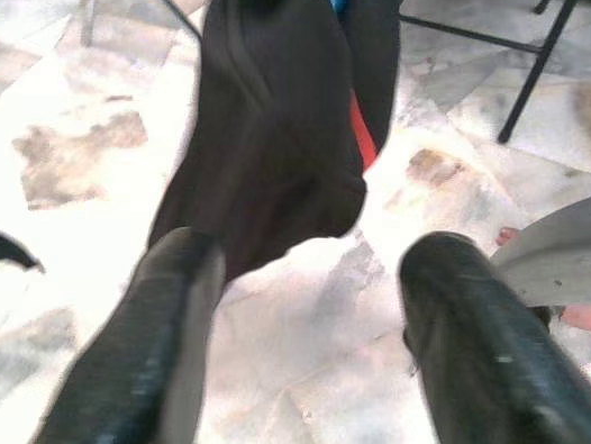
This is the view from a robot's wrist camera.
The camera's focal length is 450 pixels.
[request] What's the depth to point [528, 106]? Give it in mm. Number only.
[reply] 1026
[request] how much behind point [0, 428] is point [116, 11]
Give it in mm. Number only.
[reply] 445
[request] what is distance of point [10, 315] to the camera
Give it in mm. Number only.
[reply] 824
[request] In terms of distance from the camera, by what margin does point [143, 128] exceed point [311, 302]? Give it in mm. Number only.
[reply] 183
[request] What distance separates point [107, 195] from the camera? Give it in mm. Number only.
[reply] 938
